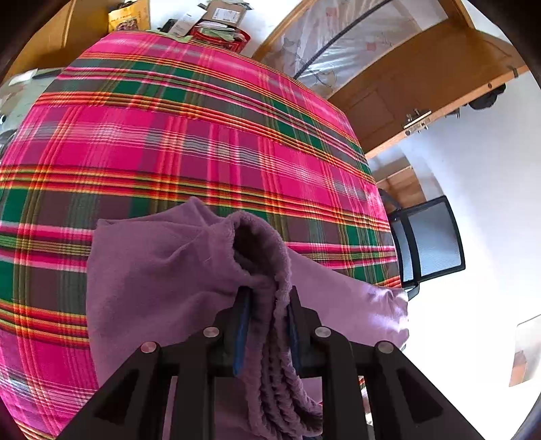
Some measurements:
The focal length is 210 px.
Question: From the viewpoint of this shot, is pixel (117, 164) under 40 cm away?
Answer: Yes

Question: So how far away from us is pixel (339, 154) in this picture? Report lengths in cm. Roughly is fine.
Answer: Around 43 cm

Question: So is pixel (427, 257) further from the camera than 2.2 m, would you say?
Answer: No

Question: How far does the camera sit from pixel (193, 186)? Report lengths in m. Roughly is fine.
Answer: Around 0.21 m

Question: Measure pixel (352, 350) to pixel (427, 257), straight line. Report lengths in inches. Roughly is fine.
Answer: Around 47 in

